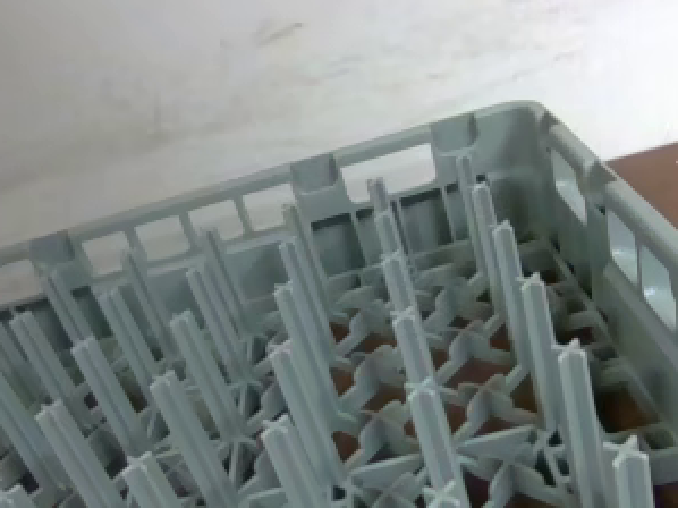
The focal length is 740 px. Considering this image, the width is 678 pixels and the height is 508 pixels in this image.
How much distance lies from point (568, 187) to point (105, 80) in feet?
1.183

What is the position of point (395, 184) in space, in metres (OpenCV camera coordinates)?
(0.039, -0.046, 0.508)

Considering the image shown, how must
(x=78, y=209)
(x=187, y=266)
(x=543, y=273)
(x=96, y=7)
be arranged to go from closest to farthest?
(x=543, y=273)
(x=187, y=266)
(x=96, y=7)
(x=78, y=209)

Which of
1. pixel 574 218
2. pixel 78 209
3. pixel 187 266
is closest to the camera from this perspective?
pixel 574 218

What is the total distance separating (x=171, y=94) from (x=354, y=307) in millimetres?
233

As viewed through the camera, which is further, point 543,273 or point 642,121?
point 642,121

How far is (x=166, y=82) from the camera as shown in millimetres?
583

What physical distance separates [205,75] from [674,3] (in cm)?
36.1

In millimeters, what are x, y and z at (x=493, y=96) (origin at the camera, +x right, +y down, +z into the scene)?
(122, -123, 589)

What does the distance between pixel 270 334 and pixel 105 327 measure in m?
0.135

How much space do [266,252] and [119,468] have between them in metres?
0.180

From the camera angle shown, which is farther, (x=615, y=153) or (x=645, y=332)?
(x=615, y=153)

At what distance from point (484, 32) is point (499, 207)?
0.152 m

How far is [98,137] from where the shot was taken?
23.57 inches

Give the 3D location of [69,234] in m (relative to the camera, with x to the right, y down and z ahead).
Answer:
(-0.185, -0.012, 0.516)

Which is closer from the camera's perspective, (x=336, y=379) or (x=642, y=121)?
(x=336, y=379)

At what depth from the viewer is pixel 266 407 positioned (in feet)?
1.329

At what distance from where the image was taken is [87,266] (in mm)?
521

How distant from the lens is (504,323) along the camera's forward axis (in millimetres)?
417

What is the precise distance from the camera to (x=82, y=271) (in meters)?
0.521

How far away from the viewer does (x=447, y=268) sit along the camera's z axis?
0.484m

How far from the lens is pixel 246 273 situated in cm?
51.8

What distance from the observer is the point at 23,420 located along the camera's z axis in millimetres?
387
